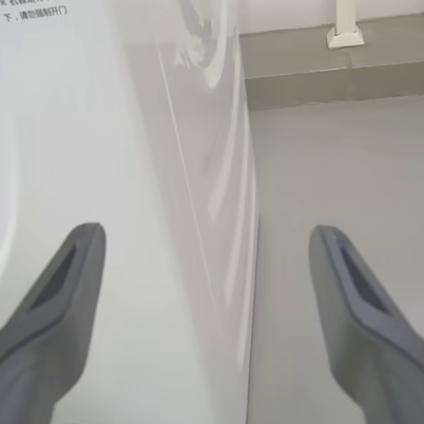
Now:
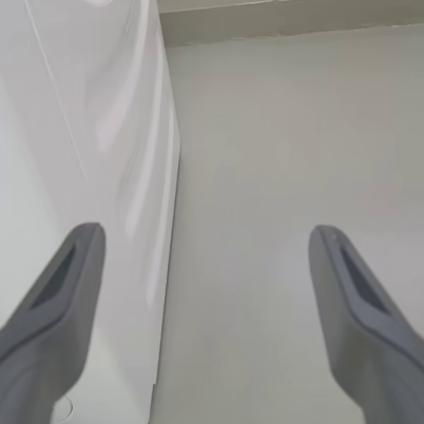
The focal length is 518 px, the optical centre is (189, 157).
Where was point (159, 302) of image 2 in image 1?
[246, 365]
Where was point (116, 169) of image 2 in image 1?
[219, 239]
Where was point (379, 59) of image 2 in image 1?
out of view
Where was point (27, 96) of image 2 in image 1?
[170, 185]
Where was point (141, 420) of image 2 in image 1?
out of view
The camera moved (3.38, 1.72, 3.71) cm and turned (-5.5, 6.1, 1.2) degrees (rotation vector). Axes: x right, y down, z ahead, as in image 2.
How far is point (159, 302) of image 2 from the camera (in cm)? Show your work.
Match in image 1: (246, 365)
Lens distortion: small
Without the rotation = (246, 365) rotated by (5.5, -6.1, -1.2) degrees = (193, 307)
Parallax in x = 193 - 159 = 34 px
Pixels from centre = 193 - 189 = 4 px
Depth = (focal length * move right - pixels from centre * move ahead) / parallax = (518 * 3.38 - 4 * 3.71) / 34 = (1750.84 - 14.84) / 34 = 1736 / 34 = 51.1 cm
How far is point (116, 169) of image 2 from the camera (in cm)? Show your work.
Match in image 1: (219, 239)
Lens distortion: small
Without the rotation = (219, 239) rotated by (5.5, -6.1, -1.2) degrees = (165, 189)
Parallax in x = 165 - 116 = 49 px
Pixels from centre = 165 - 189 = -24 px
Depth = (focal length * move right - pixels from centre * move ahead) / parallax = (518 * 3.38 - (-24) * 3.71) / 49 = (1750.84 - (-89.04)) / 49 = 1839.88 / 49 = 37.5 cm
